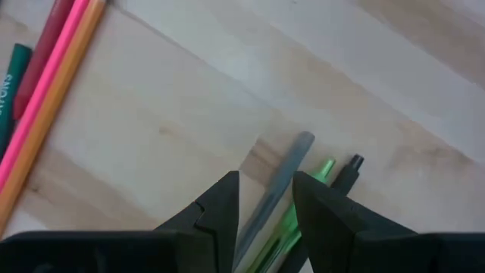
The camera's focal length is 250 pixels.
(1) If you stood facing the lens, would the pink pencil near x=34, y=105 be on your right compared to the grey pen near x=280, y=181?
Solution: Yes
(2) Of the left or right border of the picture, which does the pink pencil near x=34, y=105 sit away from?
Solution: Right
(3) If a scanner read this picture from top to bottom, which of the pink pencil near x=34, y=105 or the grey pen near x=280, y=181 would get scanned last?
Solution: The grey pen
